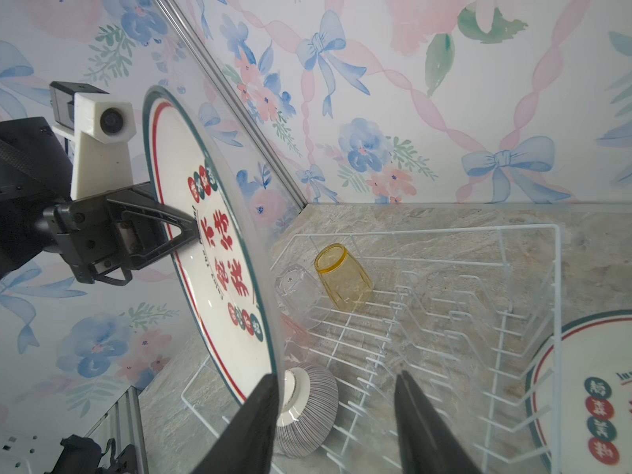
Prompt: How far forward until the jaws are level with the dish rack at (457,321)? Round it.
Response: Close to 9 inches.

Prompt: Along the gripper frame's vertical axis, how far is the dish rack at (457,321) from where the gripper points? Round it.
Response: Go 7 inches down.

